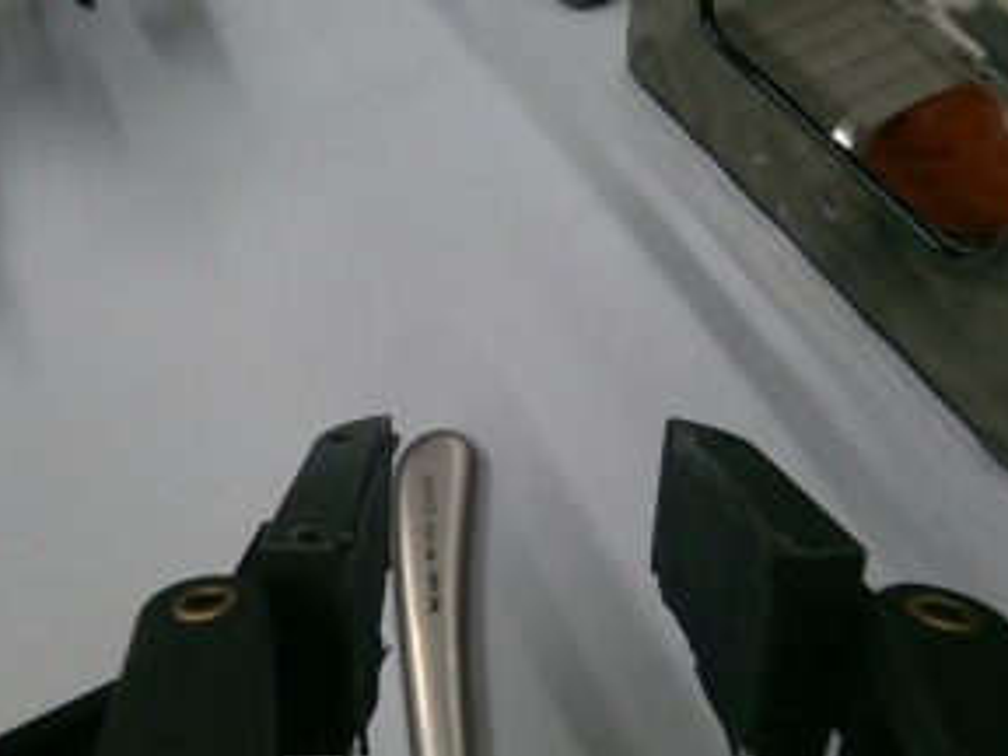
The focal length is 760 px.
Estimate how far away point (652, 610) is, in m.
0.145
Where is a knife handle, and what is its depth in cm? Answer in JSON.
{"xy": [439, 463], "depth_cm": 16.6}
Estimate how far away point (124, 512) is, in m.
0.173
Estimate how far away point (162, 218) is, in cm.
21.3
